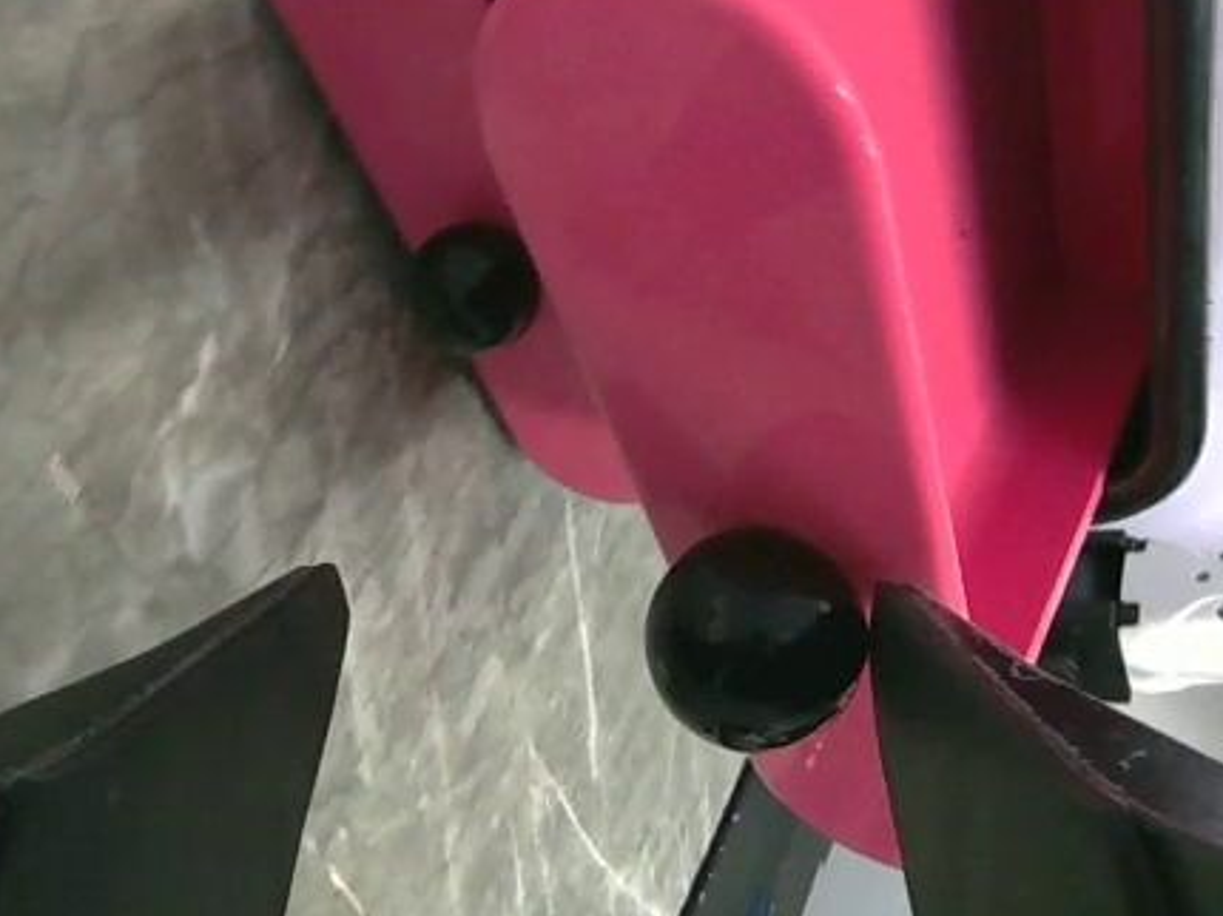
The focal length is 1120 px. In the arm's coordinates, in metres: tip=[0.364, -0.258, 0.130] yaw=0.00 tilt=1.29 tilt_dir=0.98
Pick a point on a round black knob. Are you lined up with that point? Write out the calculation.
Round black knob: pixel (757, 632)
Spot straight below the gripper: (61, 572)
Gap right in the image ≈ 0.006 m
Gap up in the image ≈ -0.003 m
Image right, in the arm's axes = (cos(yaw), sin(yaw)) = (cos(0.00), sin(0.00)) = (1.000, 0.000)
Image up, in the arm's axes = (-sin(yaw), cos(yaw)) = (0.000, 1.000)
Move = gap right · image right + gap up · image up = 0.006 · (1.000, 0.000) + (-0.003) · (0.000, 1.000) = (0.006, -0.003) m
Goal = tip + move = (0.364, -0.258) + (0.006, -0.003) = (0.370, -0.261) m
Length of the move = √(0.006² + (-0.003)²) = 0.007 m
Lined up (within 0.02 m)? 0.007 < 0.02, so yes
